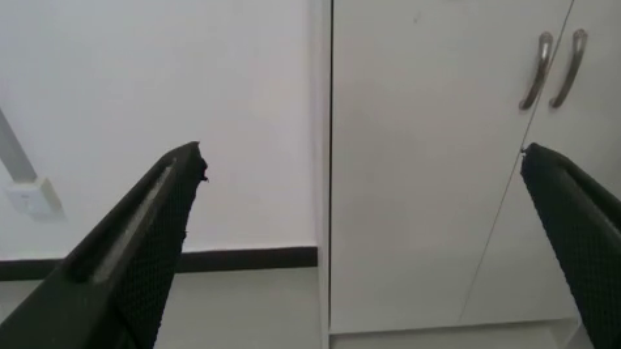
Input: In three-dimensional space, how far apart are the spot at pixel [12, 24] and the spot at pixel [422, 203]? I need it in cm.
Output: 57.3
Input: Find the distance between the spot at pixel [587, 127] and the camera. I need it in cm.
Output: 43.2
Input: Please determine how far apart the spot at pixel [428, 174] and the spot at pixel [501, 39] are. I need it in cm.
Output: 15.7
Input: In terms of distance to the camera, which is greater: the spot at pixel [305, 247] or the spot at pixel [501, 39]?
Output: spot at pixel [305, 247]
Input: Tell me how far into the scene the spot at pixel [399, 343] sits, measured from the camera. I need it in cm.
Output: 75.4
